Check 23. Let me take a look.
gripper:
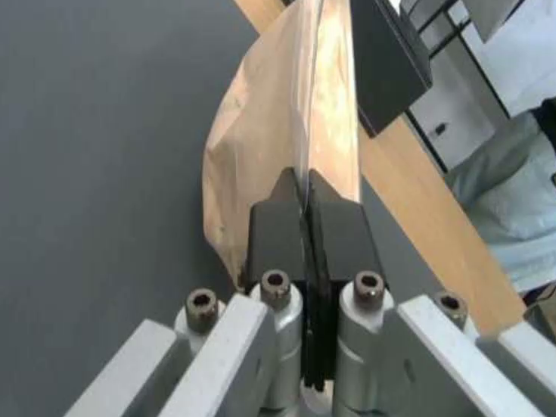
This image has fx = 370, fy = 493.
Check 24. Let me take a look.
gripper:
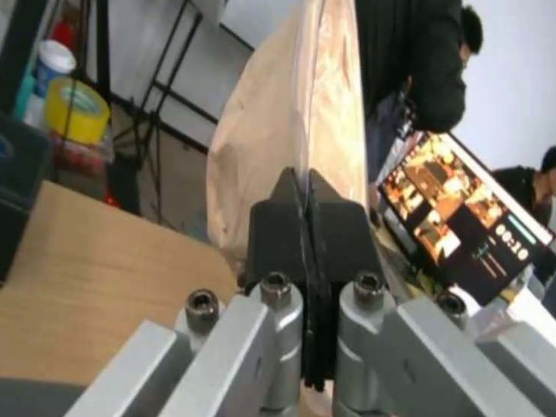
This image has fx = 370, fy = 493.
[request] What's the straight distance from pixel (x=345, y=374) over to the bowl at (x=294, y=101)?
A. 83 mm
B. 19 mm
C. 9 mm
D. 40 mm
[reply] A. 83 mm
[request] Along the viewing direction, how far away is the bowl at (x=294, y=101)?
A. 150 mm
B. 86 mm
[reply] A. 150 mm
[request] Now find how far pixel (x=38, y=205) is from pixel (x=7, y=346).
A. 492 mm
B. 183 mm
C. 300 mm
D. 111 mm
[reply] B. 183 mm
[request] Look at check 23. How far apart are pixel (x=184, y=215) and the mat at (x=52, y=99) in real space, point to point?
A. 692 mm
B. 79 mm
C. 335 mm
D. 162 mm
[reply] B. 79 mm
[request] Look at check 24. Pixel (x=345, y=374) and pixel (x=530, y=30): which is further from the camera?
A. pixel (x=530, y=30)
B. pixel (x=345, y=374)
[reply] A. pixel (x=530, y=30)
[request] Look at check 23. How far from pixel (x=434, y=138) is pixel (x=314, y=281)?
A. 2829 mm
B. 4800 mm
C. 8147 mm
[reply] A. 2829 mm
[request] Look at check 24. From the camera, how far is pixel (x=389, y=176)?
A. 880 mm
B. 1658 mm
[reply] B. 1658 mm
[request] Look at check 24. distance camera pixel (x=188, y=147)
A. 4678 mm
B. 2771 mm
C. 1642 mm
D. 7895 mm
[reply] B. 2771 mm
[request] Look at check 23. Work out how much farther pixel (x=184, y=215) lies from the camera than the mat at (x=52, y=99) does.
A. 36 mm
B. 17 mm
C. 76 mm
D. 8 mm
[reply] A. 36 mm
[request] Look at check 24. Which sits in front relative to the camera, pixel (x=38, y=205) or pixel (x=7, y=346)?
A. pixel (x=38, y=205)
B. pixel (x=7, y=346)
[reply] B. pixel (x=7, y=346)
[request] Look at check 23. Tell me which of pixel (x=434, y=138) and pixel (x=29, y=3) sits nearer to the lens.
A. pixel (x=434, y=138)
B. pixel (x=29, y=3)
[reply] B. pixel (x=29, y=3)
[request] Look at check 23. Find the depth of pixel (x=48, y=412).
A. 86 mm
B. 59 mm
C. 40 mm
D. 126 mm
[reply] D. 126 mm
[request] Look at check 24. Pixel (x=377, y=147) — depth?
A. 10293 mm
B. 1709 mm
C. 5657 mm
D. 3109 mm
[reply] B. 1709 mm
